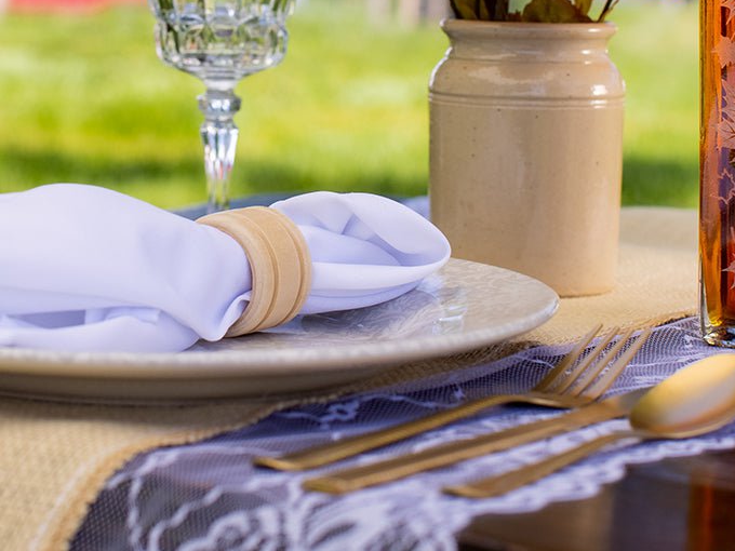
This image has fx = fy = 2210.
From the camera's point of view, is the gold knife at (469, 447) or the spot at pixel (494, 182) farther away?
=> The spot at pixel (494, 182)
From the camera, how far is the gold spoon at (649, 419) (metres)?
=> 0.784 m
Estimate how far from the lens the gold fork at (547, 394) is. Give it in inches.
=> 32.6 in
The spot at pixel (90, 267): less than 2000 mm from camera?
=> Yes
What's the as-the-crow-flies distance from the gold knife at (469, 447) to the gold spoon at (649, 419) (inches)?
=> 2.6 in
